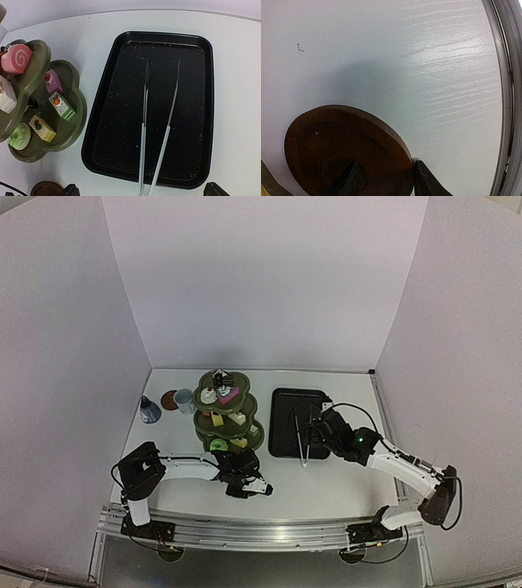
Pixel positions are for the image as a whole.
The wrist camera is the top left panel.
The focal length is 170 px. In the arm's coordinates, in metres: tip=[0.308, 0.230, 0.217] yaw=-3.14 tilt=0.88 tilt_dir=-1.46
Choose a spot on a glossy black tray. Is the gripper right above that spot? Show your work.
Glossy black tray: pixel (209, 88)
Where the gripper would land: (157, 183)
Gap right in the image ~ 0.115 m
Gap up in the image ~ 0.178 m
Image right, in the arm's axes = (cos(yaw), sin(yaw)) = (cos(-3.14), sin(-3.14)) = (-1.000, -0.002)
Image up, in the arm's axes = (-sin(yaw), cos(yaw)) = (0.002, -1.000)
Move = gap right * image right + gap up * image up = 0.115 * (-1.000, -0.002) + 0.178 * (0.002, -1.000) = (-0.115, -0.178) m
Target = tip + move = (0.308, 0.230) + (-0.115, -0.178) = (0.193, 0.052) m
Length of the move = sqrt((-0.115)**2 + (-0.178)**2) = 0.212 m
Lined up (within 0.02 m)? 0.212 >= 0.02, so no
